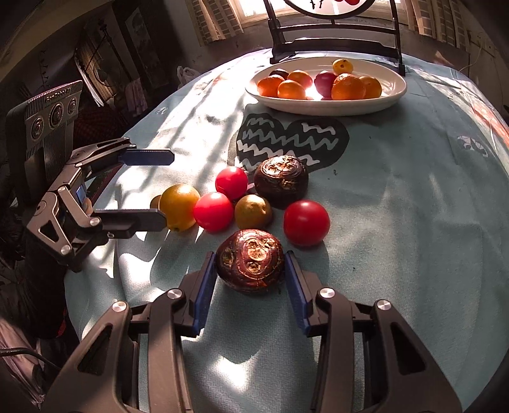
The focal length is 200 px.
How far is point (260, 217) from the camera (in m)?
0.14
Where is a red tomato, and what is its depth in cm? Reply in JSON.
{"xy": [306, 222], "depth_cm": 11.5}
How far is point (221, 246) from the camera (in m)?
0.12
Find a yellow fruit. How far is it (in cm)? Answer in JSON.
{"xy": [177, 201], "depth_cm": 15.0}
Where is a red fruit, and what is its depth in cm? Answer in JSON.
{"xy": [232, 179], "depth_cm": 16.2}
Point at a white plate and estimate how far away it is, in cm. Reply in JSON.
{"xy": [393, 84], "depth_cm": 19.8}
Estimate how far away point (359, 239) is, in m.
0.12
